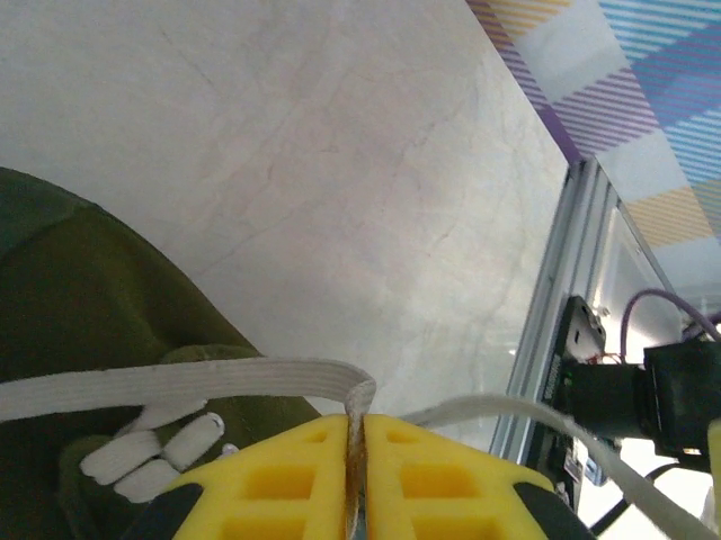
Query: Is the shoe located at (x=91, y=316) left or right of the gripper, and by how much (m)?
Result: Best guess: 0.085 metres left.
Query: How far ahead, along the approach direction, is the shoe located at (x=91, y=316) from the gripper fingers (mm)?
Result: Approximately 53 millimetres.
